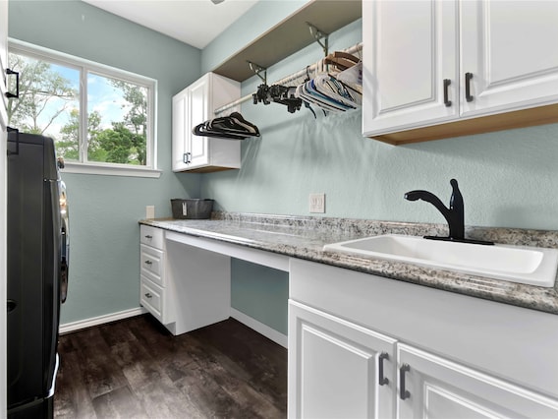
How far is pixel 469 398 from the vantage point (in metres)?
0.66

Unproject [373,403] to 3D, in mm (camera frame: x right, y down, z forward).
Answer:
(278, 572, 829)

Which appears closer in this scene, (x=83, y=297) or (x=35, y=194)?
(x=35, y=194)

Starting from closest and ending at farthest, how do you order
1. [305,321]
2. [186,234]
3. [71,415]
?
[305,321] → [71,415] → [186,234]

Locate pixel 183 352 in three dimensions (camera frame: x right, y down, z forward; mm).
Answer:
(-664, 988, 1900)

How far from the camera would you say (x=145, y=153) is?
268cm

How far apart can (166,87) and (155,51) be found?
0.32m

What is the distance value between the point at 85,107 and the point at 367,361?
278 cm

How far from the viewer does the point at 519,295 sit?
22.4 inches

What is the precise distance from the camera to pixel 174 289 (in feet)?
7.02

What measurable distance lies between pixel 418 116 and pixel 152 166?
7.90ft

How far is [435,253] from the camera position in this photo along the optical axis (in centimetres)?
116

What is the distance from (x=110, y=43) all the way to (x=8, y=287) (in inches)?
89.1

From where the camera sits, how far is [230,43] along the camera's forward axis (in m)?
2.49

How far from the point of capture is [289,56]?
6.47 feet

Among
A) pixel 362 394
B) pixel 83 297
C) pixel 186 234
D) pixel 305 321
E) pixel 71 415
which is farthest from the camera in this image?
pixel 83 297

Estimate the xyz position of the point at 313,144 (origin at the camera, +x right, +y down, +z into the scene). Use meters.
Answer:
(0.23, -0.43, 1.84)

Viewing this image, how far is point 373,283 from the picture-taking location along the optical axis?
2.68ft

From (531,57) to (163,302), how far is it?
2.36 m

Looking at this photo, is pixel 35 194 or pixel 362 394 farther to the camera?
pixel 35 194

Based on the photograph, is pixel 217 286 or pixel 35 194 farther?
pixel 217 286

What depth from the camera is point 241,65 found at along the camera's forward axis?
7.03ft

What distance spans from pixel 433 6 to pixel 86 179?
100 inches
